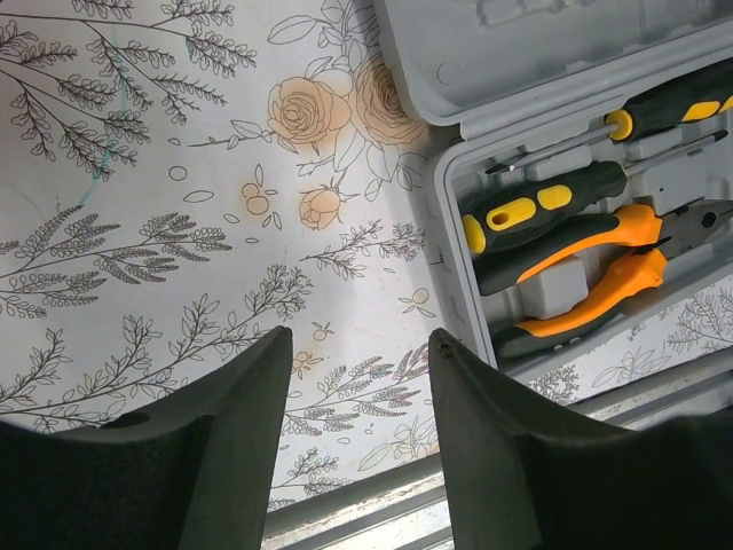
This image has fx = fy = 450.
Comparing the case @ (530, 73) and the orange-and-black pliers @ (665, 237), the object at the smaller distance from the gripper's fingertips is the case.
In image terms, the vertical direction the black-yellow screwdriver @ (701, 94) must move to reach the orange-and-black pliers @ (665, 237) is down.
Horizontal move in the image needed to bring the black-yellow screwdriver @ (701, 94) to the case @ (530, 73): left.
